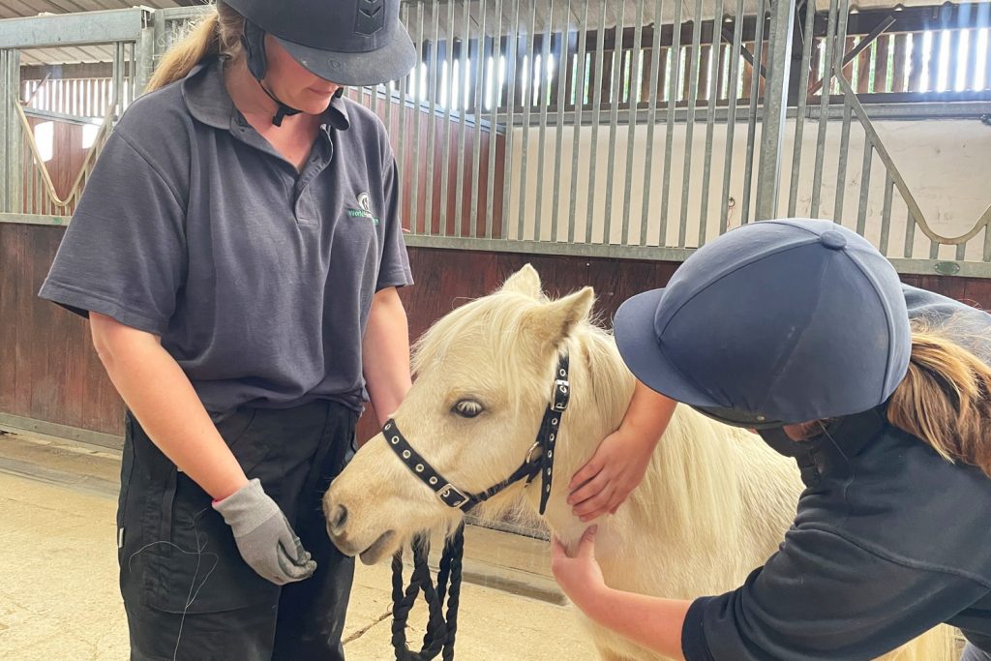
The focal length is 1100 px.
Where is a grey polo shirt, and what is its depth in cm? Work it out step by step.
Position in the image: (239, 245)
Opposite edges: (90, 179), (370, 304)
Apparent size = sqrt((370 - 90)**2 + (304 - 179)**2) = 307 px
Actual size ~ 38.5 cm
Distance from the camera = focal length * actual size / apparent size = 1100 * 38.5 / 307 = 137.9 cm
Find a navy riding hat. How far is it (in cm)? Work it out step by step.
Position in the image: (774, 325)
Opposite edges: (616, 340), (905, 314)
Apparent size = sqrt((905 - 616)**2 + (340 - 314)**2) = 290 px
Actual size ~ 30.7 cm
Distance from the camera = focal length * actual size / apparent size = 1100 * 30.7 / 290 = 116.4 cm
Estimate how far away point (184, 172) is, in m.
1.348
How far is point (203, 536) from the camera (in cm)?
141.5
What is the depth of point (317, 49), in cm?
134.6
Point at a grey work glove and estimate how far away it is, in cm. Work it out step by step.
Position in the image: (264, 535)
Opposite edges: (233, 493), (298, 580)
Apparent size = sqrt((298 - 233)**2 + (580 - 493)**2) = 109 px
Actual size ~ 13.6 cm
Distance from the camera = focal length * actual size / apparent size = 1100 * 13.6 / 109 = 137.2 cm
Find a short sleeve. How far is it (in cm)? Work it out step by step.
Position in the image: (122, 243)
Opposite edges: (114, 318), (132, 143)
Apparent size = sqrt((132 - 114)**2 + (318 - 143)**2) = 176 px
Actual size ~ 20.8 cm
Distance from the camera = focal length * actual size / apparent size = 1100 * 20.8 / 176 = 130.0 cm
